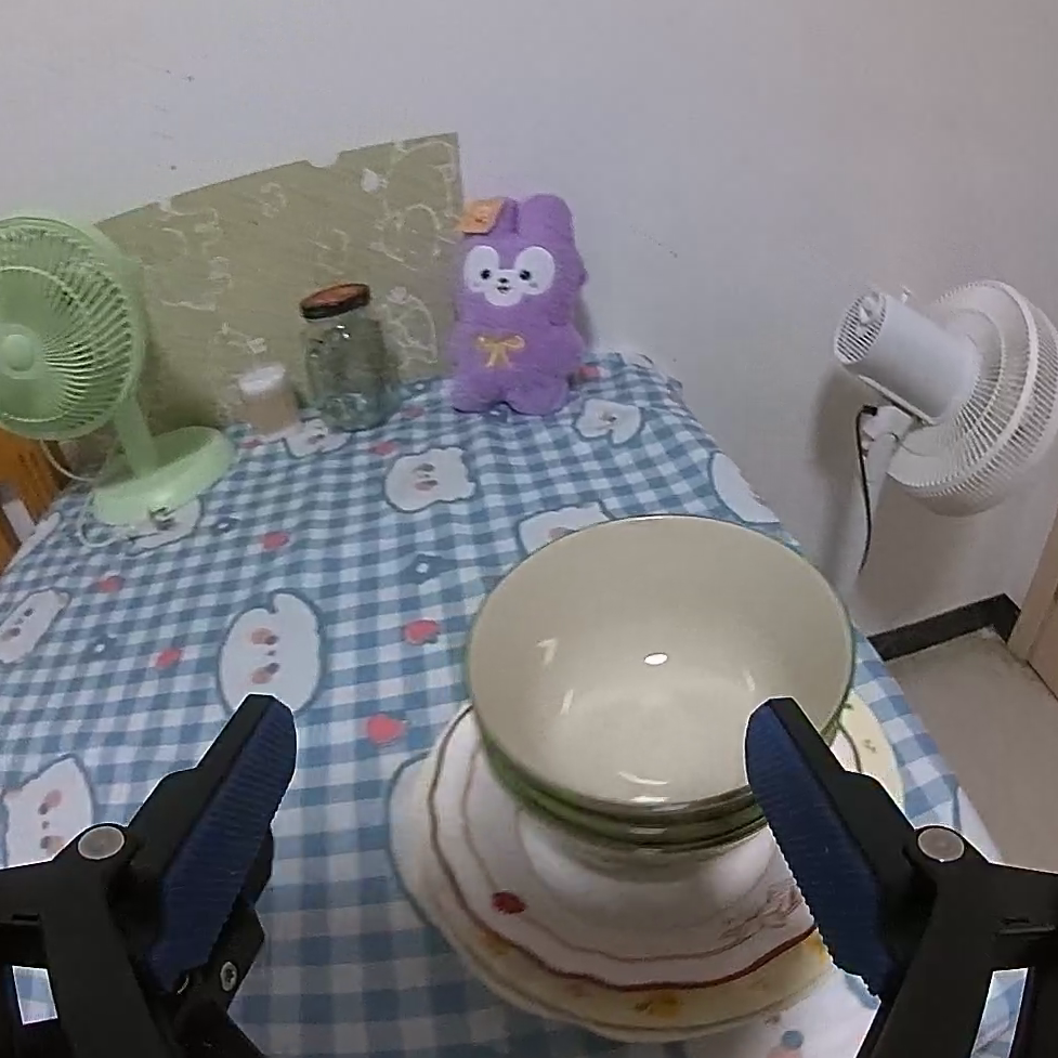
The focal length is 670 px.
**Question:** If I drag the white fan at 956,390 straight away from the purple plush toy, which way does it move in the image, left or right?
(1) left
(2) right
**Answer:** 2

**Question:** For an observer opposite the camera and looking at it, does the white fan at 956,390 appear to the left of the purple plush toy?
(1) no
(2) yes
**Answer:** 2

